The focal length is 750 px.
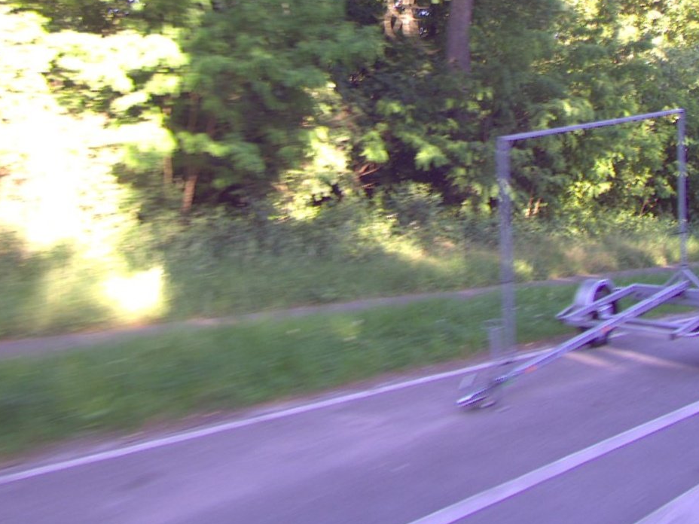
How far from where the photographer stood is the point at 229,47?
1275cm

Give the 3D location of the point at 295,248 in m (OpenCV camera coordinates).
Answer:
(-0.94, -0.22, 12.51)

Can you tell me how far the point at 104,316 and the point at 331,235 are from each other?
5.30 metres

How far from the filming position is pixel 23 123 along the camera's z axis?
34.8 feet

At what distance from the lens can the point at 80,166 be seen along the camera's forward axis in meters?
11.1

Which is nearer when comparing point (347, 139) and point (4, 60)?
point (4, 60)

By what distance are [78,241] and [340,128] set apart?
764 cm

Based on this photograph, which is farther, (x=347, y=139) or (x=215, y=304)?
(x=347, y=139)

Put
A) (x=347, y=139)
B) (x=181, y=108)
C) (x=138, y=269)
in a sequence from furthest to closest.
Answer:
(x=347, y=139) → (x=181, y=108) → (x=138, y=269)

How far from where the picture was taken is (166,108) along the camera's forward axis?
1452cm

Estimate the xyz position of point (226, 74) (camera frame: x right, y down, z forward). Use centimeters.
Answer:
(-214, -308, 1244)

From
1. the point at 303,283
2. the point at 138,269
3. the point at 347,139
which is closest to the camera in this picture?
the point at 138,269

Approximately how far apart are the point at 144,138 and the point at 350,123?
19.7 feet

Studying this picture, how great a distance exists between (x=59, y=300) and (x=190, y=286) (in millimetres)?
1730

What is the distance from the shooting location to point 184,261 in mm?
10992

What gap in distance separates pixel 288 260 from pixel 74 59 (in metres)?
4.43

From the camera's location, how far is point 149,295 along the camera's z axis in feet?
30.2

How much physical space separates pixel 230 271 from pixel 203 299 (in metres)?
0.73

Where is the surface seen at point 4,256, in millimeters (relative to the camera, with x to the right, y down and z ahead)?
(-4520, -54, 9415)

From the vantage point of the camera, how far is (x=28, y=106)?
11240mm

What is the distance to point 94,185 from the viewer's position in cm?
1116

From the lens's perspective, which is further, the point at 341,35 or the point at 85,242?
the point at 341,35

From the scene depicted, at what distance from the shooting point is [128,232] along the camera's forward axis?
11.1 m
